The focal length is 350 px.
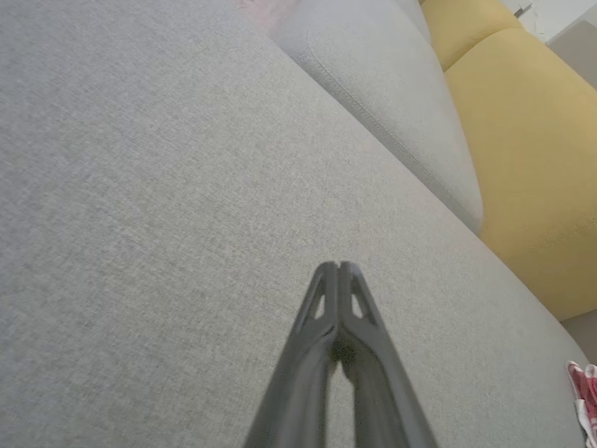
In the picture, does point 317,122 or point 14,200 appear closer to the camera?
point 14,200

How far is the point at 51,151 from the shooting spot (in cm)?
17.8

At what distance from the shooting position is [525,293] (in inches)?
21.07

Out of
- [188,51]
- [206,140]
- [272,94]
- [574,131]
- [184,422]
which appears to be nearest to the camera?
[184,422]

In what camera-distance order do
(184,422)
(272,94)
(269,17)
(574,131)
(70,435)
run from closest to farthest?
1. (70,435)
2. (184,422)
3. (272,94)
4. (574,131)
5. (269,17)

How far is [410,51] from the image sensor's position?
3.198 feet

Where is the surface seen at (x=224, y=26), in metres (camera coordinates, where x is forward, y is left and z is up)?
(0.353, 0.070, 0.189)

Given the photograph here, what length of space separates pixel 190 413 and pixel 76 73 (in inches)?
7.57

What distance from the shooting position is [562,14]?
5.184 feet

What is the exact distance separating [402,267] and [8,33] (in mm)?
302

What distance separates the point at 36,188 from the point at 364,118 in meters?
0.528

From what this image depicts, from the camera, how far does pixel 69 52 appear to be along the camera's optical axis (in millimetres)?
216

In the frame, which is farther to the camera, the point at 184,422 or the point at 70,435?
the point at 184,422

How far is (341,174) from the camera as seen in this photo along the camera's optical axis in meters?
0.327

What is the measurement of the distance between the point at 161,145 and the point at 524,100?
3.552ft

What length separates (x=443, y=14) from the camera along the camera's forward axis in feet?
6.296

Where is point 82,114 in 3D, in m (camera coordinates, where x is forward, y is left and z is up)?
(0.198, 0.113, 0.057)

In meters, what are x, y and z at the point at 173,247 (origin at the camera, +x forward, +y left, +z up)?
(0.189, 0.064, -0.012)

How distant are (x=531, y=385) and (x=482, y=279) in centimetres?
12.8

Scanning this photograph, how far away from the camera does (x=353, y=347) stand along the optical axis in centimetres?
7.3

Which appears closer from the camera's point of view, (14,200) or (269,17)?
(14,200)

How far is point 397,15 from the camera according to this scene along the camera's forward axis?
1.151 m

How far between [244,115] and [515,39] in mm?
1401
